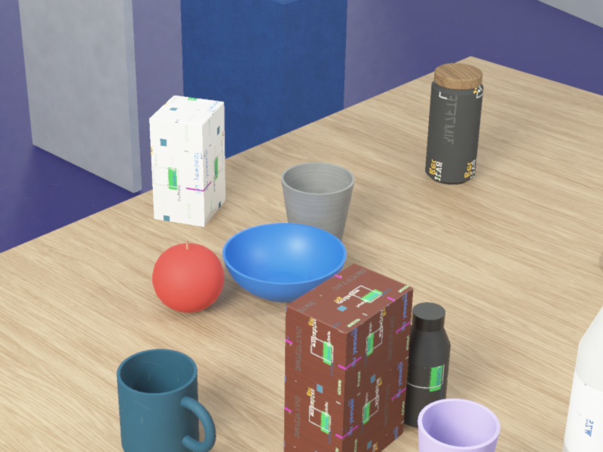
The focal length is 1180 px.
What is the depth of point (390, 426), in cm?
107.0
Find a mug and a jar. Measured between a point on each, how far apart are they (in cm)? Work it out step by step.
Mug: at (163, 411), depth ≈ 102.5 cm
Jar: at (454, 123), depth ≈ 151.4 cm
Gap across the image ≈ 43.1 cm
Depth gap = 151.4 − 102.5 = 48.9 cm
Distance = √(gap across the image² + depth gap²) = √(43.1² + 48.9²) = 65.2 cm
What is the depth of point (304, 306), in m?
0.989
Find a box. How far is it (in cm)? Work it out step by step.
Position in the image: (188, 160)
Opposite edges: (186, 97), (188, 223)
Apparent size = √((188 − 186)² + (223 − 97)²) = 126 px
True size ≈ 15.5 cm
Depth = focal length × true size ÷ apparent size = 1180 × 15.5 ÷ 126 = 145.2 cm
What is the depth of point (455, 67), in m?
1.527
